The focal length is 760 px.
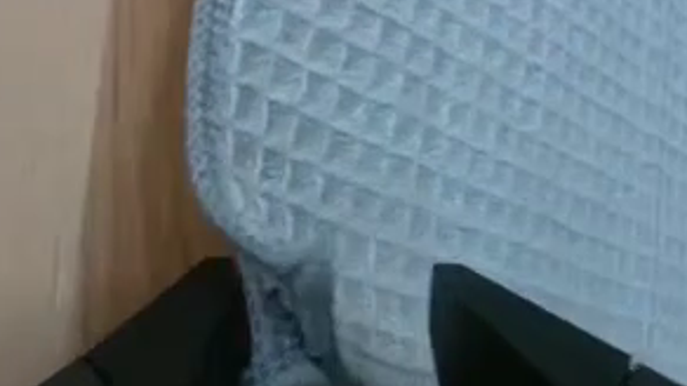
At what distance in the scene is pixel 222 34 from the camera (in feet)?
0.35

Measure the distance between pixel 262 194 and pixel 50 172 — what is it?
0.03 m

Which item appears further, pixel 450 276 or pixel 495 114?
pixel 495 114

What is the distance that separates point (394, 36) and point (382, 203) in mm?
29

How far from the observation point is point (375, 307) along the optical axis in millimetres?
123

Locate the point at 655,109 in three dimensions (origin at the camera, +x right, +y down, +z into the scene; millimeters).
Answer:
(76, -21, 194)

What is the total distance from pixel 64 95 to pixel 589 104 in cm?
12.2

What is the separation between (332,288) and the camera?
116 mm

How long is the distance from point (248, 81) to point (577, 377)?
6.1 centimetres

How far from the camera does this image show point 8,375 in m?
0.08

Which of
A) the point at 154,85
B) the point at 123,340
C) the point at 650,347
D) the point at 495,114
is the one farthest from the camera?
the point at 650,347

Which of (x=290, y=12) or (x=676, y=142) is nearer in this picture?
(x=290, y=12)

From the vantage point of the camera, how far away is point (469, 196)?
14.2 cm

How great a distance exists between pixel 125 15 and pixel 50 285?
36 mm

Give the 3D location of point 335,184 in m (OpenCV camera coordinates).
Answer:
(-0.002, -0.001, 0.119)

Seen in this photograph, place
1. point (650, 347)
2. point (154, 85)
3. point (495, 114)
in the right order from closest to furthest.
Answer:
point (154, 85)
point (495, 114)
point (650, 347)

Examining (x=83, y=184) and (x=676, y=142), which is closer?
(x=83, y=184)

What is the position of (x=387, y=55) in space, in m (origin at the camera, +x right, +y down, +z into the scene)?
(0.007, -0.023, 0.131)

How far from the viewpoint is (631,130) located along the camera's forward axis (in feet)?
0.61

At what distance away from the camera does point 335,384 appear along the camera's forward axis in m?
0.12

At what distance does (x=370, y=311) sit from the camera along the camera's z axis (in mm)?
122

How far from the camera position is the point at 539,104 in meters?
0.16
